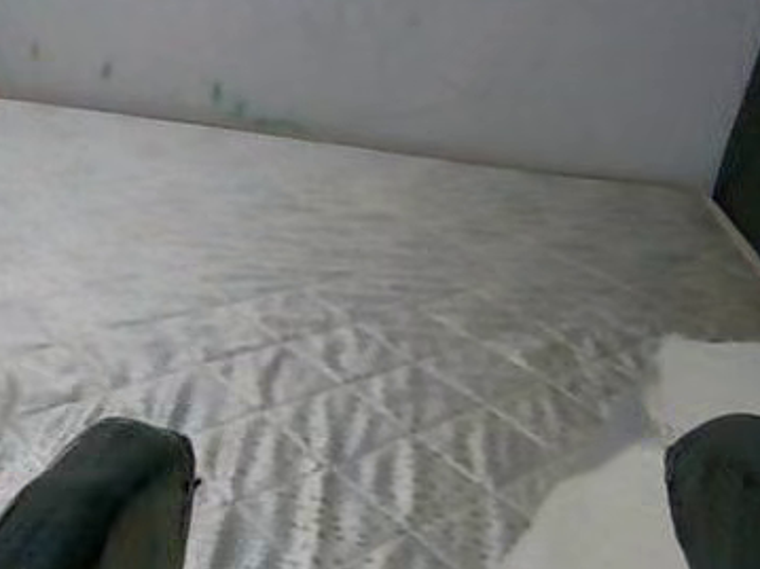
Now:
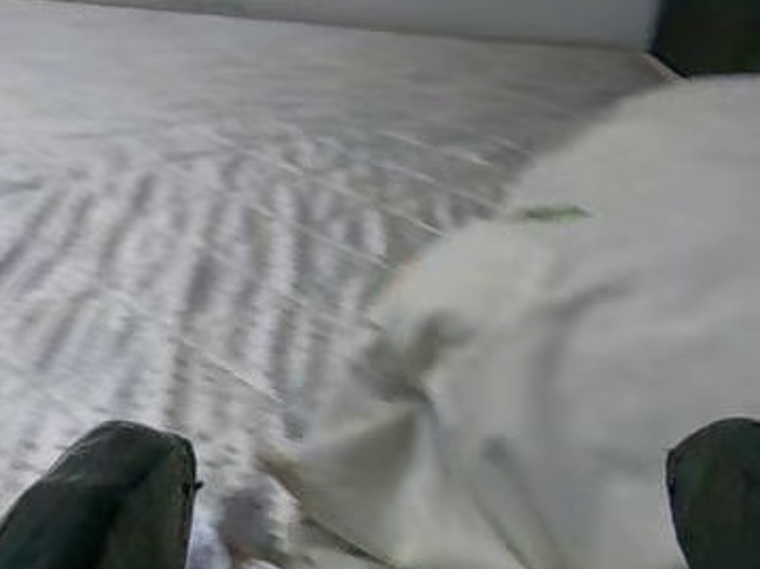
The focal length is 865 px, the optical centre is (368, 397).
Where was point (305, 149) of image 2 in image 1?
[348, 342]
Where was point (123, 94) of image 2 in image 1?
[176, 257]
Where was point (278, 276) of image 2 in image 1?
[300, 543]
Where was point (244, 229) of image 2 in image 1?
[274, 469]
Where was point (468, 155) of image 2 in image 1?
[512, 353]
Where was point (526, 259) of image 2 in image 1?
out of view
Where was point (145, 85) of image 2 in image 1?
[198, 245]
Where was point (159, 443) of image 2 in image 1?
on the gripper
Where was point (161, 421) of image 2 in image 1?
out of view
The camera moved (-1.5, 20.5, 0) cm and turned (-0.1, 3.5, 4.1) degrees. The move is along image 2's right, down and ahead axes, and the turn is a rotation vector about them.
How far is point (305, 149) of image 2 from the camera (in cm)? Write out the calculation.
In image 1: (348, 342)
Lens distortion: small
Without the rotation = (348, 342) rotated by (0.1, -3.5, -4.1) degrees = (291, 344)
Shift in y = 344 - 149 = 195 px
Pixels from centre = 344 - 397 = -53 px
Depth = (focal length * move down - pixels from centre * move ahead) / shift = (865 * 20.5 - (-53) * 0) / 195 = (17732.5 - 0) / 195 = 17732.5 / 195 = 90.9 cm
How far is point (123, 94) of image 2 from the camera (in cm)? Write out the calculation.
In image 1: (176, 257)
Lens distortion: small
Without the rotation = (176, 257) rotated by (0.1, -3.5, -4.1) degrees = (110, 269)
Shift in y = 269 - 94 = 175 px
Pixels from centre = 269 - 397 = -128 px
Depth = (focal length * move down - pixels from centre * move ahead) / shift = (865 * 20.5 - (-128) * 0) / 175 = (17732.5 - 0) / 175 = 17732.5 / 175 = 101.3 cm
